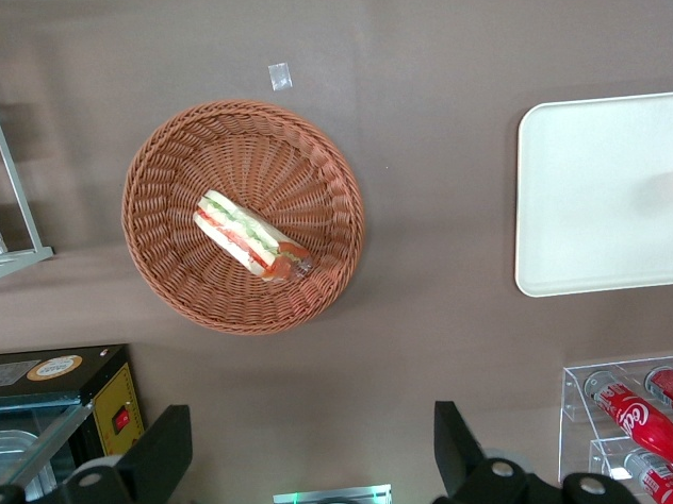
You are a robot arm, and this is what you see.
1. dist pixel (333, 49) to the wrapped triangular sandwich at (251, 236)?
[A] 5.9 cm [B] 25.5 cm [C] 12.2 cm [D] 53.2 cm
B
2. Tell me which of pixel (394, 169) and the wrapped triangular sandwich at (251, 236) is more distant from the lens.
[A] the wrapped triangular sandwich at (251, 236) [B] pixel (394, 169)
B
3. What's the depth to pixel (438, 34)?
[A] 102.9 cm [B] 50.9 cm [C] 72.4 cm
B
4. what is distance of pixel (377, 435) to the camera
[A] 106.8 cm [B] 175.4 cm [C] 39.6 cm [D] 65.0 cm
D
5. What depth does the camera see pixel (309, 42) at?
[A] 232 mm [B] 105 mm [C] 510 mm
C
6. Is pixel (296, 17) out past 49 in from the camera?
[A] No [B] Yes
A
